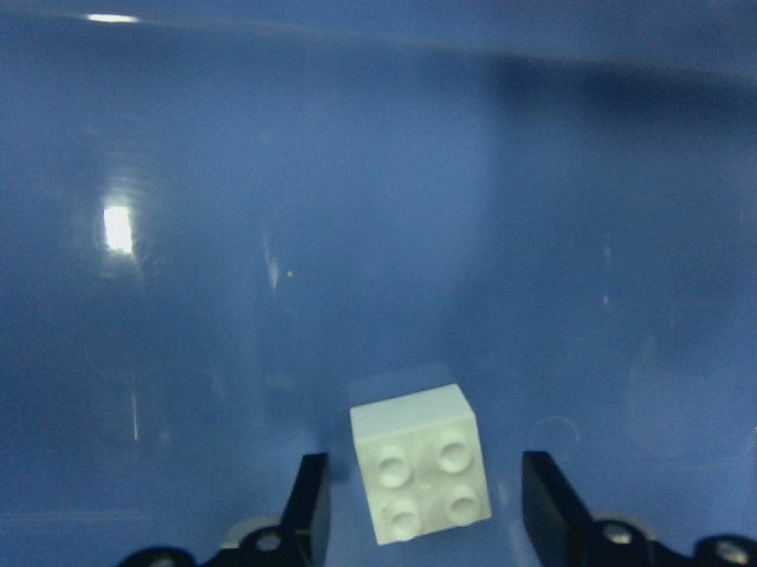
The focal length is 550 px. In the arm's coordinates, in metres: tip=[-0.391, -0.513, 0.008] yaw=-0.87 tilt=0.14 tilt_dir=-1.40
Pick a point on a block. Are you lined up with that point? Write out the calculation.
Block: at (416, 440)
Going straight down, the gripper lands at: (424, 482)
Offset right in the picture ≈ -0.004 m
Offset up in the picture ≈ 0.017 m
Picture right, in the arm's axes = (cos(yaw), sin(yaw)) = (cos(-0.87), sin(-0.87)) = (0.645, -0.764)
Picture up, in the arm's axes = (-sin(yaw), cos(yaw)) = (0.764, 0.645)
Move = offset right × picture right + offset up × picture up = -0.004 × (0.645, -0.764) + 0.017 × (0.764, 0.645) = (0.010, 0.014) m
Target = tip + move = (-0.391, -0.513) + (0.010, 0.014) = (-0.381, -0.499) m
Distance to move = √(0.010² + 0.014²) = 0.017 m
Lined up (within 0.02 m)? 0.017 < 0.02, so yes
